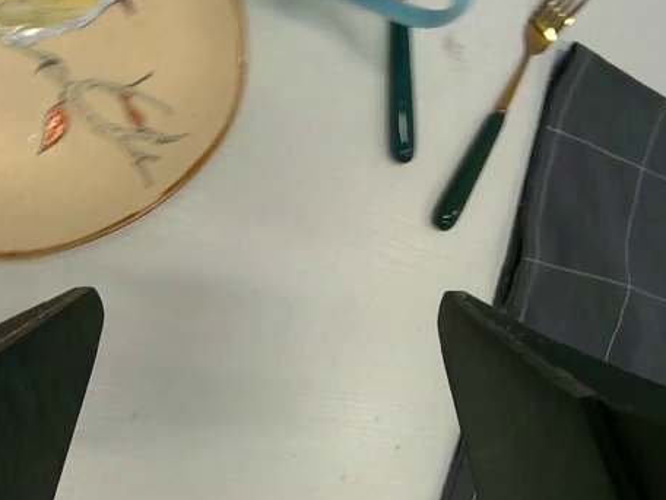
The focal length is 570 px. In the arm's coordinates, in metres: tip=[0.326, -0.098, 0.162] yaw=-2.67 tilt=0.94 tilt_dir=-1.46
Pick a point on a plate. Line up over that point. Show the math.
Plate: pixel (38, 29)
Going straight down, the gripper lands at: (152, 262)
Offset right in the picture ≈ -0.051 m
Offset up in the picture ≈ 0.105 m
Picture right, in the arm's axes = (cos(yaw), sin(yaw)) = (cos(-2.67), sin(-2.67)) = (-0.891, -0.454)
Picture up, in the arm's axes = (-sin(yaw), cos(yaw)) = (0.454, -0.891)
Move = offset right × picture right + offset up × picture up = -0.051 × (-0.891, -0.454) + 0.105 × (0.454, -0.891) = (0.093, -0.070) m
New position = tip + move = (0.326, -0.098) + (0.093, -0.070) = (0.419, -0.168) m
Length of the move = √(0.093² + (-0.070)²) = 0.116 m
Lined up before the move (within 0.02 m)? 0.116 ≥ 0.02, so no
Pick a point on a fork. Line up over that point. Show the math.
Fork: pixel (557, 10)
Going straight down, the gripper lands at: (152, 262)
Offset right in the picture ≈ 0.259 m
Offset up in the picture ≈ 0.158 m
Picture right, in the arm's axes = (cos(yaw), sin(yaw)) = (cos(-2.67), sin(-2.67)) = (-0.891, -0.454)
Picture up, in the arm's axes = (-sin(yaw), cos(yaw)) = (0.454, -0.891)
Move = offset right × picture right + offset up × picture up = 0.259 × (-0.891, -0.454) + 0.158 × (0.454, -0.891) = (-0.159, -0.258) m
New position = tip + move = (0.326, -0.098) + (-0.159, -0.258) = (0.167, -0.356) m
Length of the move = √((-0.159)² + (-0.258)²) = 0.303 m
Lined up before the move (within 0.02 m)? 0.303 ≥ 0.02, so no
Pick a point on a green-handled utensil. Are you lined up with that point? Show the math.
Green-handled utensil: pixel (402, 130)
Going straight down, the gripper lands at: (152, 262)
Offset right in the picture ≈ 0.137 m
Offset up in the picture ≈ 0.071 m
Picture right, in the arm's axes = (cos(yaw), sin(yaw)) = (cos(-2.67), sin(-2.67)) = (-0.891, -0.454)
Picture up, in the arm's axes = (-sin(yaw), cos(yaw)) = (0.454, -0.891)
Move = offset right × picture right + offset up × picture up = 0.137 × (-0.891, -0.454) + 0.071 × (0.454, -0.891) = (-0.090, -0.125) m
New position = tip + move = (0.326, -0.098) + (-0.090, -0.125) = (0.236, -0.223) m
Length of the move = √((-0.090)² + (-0.125)²) = 0.154 m
Lined up (within 0.02 m)? 0.154 ≥ 0.02, so no
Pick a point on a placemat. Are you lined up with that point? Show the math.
Placemat: pixel (636, 252)
Going straight down, the gripper lands at: (152, 262)
Offset right in the picture ≈ 0.348 m
Offset up in the picture ≈ -0.001 m
Picture right, in the arm's axes = (cos(yaw), sin(yaw)) = (cos(-2.67), sin(-2.67)) = (-0.891, -0.454)
Picture up, in the arm's axes = (-sin(yaw), cos(yaw)) = (0.454, -0.891)
Move = offset right × picture right + offset up × picture up = 0.348 × (-0.891, -0.454) + (-0.001) × (0.454, -0.891) = (-0.311, -0.157) m
New position = tip + move = (0.326, -0.098) + (-0.311, -0.157) = (0.015, -0.255) m
Length of the move = √((-0.311)² + (-0.157)²) = 0.348 m
Lined up (within 0.02 m)? 0.348 ≥ 0.02, so no
